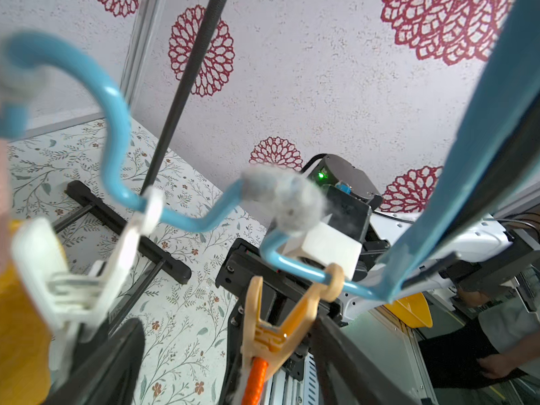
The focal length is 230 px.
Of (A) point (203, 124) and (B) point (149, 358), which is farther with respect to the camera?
(A) point (203, 124)

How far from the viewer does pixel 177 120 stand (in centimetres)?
31.3

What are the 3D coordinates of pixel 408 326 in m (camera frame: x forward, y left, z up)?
(1.009, -0.539, -0.464)

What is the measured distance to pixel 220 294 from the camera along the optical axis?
1.711 feet

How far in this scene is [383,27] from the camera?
0.56m

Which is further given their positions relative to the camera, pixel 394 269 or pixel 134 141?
pixel 134 141

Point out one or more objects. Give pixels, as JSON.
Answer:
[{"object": "white peg", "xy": [80, 299]}]

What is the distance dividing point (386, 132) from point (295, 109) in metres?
0.25

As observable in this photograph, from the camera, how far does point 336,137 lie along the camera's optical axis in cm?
68.4

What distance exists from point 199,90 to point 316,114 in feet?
1.21

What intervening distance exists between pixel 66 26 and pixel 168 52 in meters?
0.27

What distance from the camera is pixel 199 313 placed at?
1.494 feet

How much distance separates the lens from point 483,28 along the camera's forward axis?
1.756ft

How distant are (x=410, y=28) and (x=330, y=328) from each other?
2.202 ft

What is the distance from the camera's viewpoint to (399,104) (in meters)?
0.62

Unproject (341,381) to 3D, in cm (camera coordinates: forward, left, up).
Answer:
(8.1, -2.3, -5.6)

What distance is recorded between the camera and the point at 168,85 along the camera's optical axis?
70.4 cm

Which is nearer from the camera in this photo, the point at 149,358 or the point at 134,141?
the point at 149,358
